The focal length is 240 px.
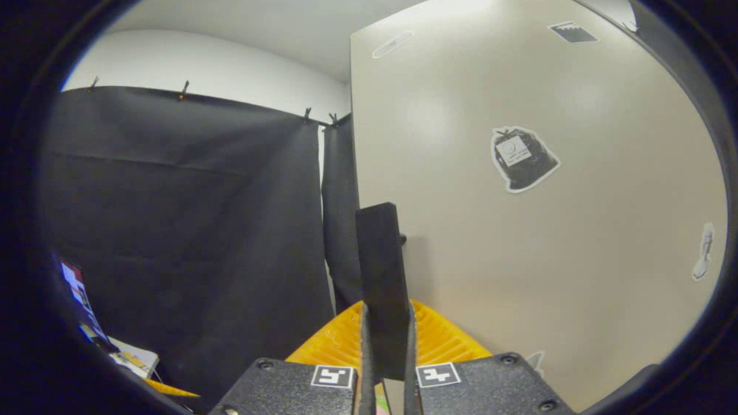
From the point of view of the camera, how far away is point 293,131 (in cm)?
119.2

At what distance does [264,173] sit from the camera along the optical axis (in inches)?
42.82

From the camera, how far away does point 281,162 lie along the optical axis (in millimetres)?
1145

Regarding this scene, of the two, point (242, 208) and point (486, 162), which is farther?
point (242, 208)

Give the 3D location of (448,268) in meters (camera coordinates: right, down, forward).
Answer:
(0.053, 0.047, 0.149)

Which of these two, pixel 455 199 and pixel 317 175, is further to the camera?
pixel 317 175

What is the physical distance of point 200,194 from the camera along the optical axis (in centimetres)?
91.0

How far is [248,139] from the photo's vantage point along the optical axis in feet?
3.328

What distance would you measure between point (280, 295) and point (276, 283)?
2.67 inches

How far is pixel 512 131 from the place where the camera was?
12.9 cm

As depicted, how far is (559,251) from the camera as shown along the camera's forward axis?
0.105 metres

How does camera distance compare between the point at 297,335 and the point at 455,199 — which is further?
the point at 297,335

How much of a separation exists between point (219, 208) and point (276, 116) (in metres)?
0.603

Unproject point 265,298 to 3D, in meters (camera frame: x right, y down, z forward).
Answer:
(-0.512, 0.505, 1.010)

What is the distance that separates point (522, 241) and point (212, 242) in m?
1.164

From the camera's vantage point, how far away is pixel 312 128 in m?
1.273

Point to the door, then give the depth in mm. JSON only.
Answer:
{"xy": [538, 263], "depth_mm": 112}

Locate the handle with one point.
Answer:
(380,255)

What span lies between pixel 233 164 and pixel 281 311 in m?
0.816
